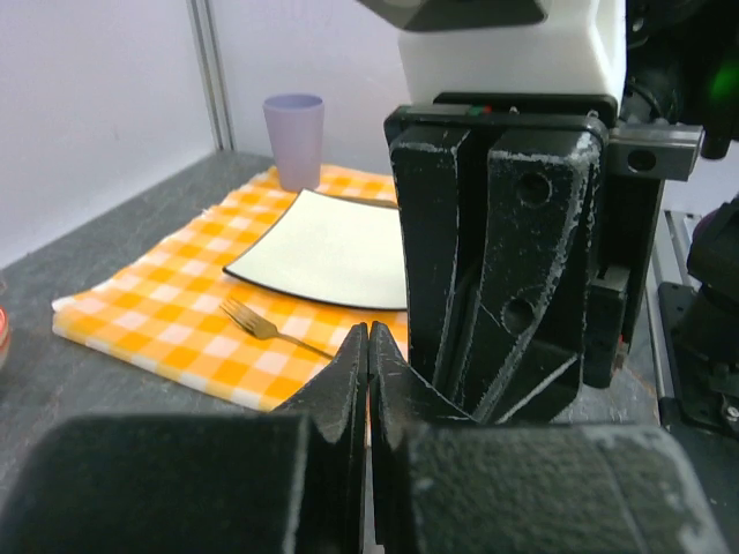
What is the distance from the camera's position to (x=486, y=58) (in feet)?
0.368

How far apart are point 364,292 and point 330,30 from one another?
0.453 metres

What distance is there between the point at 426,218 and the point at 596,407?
13.12 inches

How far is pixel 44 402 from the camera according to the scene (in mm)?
373

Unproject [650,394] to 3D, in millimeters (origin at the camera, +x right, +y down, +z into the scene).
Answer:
(240, 101, 393)

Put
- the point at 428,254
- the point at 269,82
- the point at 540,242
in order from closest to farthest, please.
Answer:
the point at 540,242 → the point at 428,254 → the point at 269,82

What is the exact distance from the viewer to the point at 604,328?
13.7cm

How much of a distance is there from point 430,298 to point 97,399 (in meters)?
0.363

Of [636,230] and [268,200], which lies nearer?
[636,230]

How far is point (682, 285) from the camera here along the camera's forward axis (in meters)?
0.500

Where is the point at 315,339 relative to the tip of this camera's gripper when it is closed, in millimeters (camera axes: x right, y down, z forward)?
(-56, 39, 281)

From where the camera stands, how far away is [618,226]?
0.125m

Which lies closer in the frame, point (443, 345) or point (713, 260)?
point (443, 345)

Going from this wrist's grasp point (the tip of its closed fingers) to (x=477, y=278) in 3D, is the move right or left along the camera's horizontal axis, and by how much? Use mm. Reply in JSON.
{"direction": "right", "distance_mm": 32}

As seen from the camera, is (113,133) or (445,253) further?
(113,133)

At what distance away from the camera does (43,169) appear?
570mm

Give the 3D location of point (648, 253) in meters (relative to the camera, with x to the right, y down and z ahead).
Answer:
(0.077, -0.007, 0.127)

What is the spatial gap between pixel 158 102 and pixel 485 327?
76.0 cm

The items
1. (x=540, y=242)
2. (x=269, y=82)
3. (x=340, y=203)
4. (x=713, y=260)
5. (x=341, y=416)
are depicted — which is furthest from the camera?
(x=269, y=82)

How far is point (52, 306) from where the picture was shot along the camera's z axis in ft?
1.544

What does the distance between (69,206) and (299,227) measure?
32.6cm

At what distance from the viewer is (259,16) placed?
0.717 metres

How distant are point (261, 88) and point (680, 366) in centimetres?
73.3

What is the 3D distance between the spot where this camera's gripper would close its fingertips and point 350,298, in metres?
0.314

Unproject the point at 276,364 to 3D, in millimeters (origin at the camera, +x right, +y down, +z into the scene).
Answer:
(-89, 77, 405)

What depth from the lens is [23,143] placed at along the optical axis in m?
0.543

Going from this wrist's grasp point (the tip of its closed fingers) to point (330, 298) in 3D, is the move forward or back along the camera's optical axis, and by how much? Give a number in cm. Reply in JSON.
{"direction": "forward", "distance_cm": 31.3}
